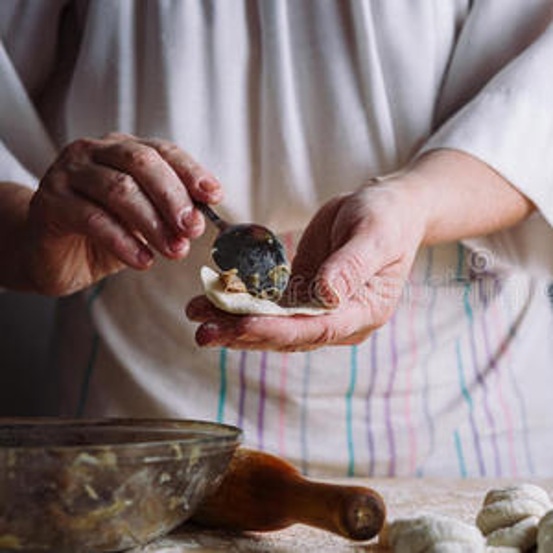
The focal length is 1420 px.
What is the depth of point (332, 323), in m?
1.01
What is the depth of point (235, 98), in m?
1.25
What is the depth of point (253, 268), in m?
1.03
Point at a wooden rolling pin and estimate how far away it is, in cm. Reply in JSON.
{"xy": [288, 500], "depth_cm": 90.4}
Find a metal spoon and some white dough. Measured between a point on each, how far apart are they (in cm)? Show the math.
Metal spoon: pixel (249, 255), depth: about 103.5 cm
White dough: pixel (247, 301), depth: about 98.7 cm
Gap across the image: about 3.3 cm
Depth gap = 103.5 - 98.7 = 4.8 cm
Straight-line distance = sqrt(gap across the image^2 + depth gap^2) = sqrt(3.3^2 + 4.8^2) = 5.8 cm
